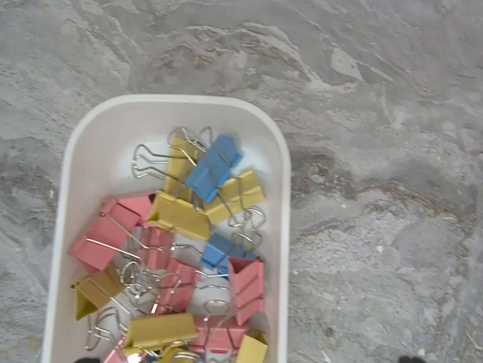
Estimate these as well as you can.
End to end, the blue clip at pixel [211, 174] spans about 54mm.
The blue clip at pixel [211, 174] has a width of 29mm.
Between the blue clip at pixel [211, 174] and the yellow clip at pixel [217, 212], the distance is 31mm.
